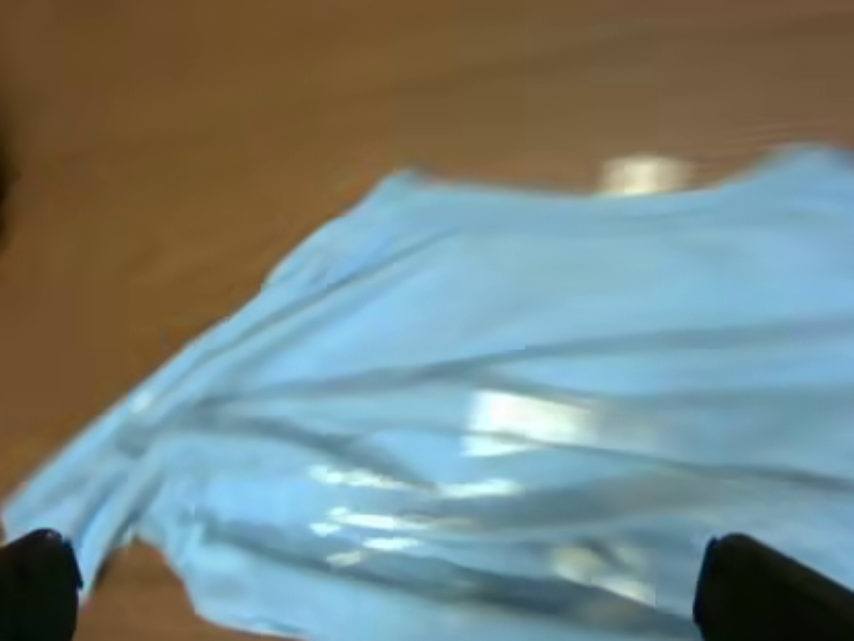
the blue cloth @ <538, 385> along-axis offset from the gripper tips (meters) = 0.23
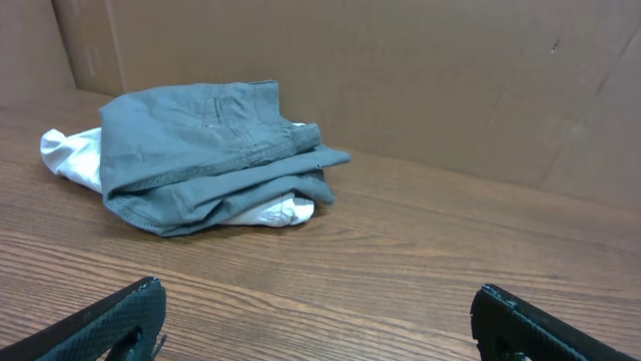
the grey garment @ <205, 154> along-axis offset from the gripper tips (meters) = 0.27
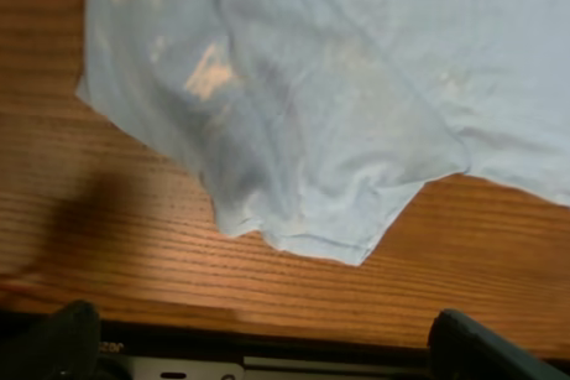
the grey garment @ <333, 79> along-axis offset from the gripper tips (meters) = 0.13
